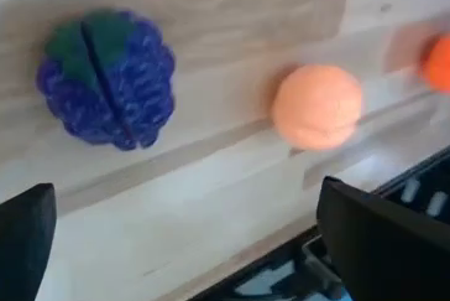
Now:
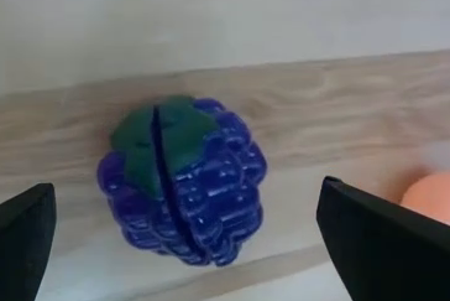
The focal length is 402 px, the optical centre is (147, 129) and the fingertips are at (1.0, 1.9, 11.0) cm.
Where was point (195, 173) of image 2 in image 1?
[122, 68]
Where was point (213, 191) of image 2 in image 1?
[137, 81]
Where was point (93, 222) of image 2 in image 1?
[37, 126]
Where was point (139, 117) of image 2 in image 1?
[67, 29]
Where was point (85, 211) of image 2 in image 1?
[29, 117]
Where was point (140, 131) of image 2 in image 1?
[71, 40]
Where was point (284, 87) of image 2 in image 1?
[185, 0]
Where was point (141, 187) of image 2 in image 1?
[79, 83]
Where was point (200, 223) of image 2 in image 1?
[129, 109]
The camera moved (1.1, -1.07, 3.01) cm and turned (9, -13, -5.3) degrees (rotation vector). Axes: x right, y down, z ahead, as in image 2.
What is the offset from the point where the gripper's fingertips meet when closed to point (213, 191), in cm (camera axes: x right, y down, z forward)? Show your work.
Same point in image 1: (137, 81)
Lens distortion: small
Without the rotation = (137, 81) rotated by (-9, 13, 5.3) degrees = (231, 148)
Parallax in y = 148 − 191 = -43 px
Pixels from centre = 148 − 129 = 19 px
Depth = (focal length × move down − pixels from centre × move ahead) ÷ parallax = (402 × (-1.07) − 19 × 3.01) ÷ (-43) = (-430.14 − 57.19) ÷ (-43) = -487.33 ÷ (-43) = 11.3 cm
Right of the camera = (x − centre x) × depth ÷ focal length = (213 − 147) × 11.3 ÷ 402 = 1.9 cm
Down from the camera = (y − centre y) × depth ÷ focal length = (191 − 129) × 11.3 ÷ 402 = 1.7 cm
Offset = (right, down, depth) − fingertips = (1.9, 1.7, 11.3) − (1.0, 1.9, 11.0) = (0.9, -0.2, 0.3) cm
If I closed now, would that point be between the fingertips? yes
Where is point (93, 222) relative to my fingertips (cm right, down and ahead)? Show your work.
Same point in image 1: (37, 126)
Lens distortion: small
Without the rotation = (37, 126) rotated by (-9, 13, 5.3) degrees = (128, 183)
Parallax in y = 183 − 222 = -39 px
Pixels from centre = 183 − 129 = 54 px
Depth = (focal length × move down − pixels from centre × move ahead) ÷ parallax = (402 × (-1.07) − 54 × 3.01) ÷ (-39) = (-430.14 − 162.54) ÷ (-39) = -592.68 ÷ (-39) = 15.2 cm
Right of the camera = (x − centre x) × depth ÷ focal length = (93 − 147) × 15.2 ÷ 402 = -2.0 cm
Down from the camera = (y − centre y) × depth ÷ focal length = (222 − 129) × 15.2 ÷ 402 = 3.5 cm
Offset = (right, down, depth) − fingertips = (-2.0, 3.5, 15.2) − (1.0, 1.9, 11.0) = (-3.0, 1.6, 4.2) cm
If I closed now, would that point be between the fingertips? no
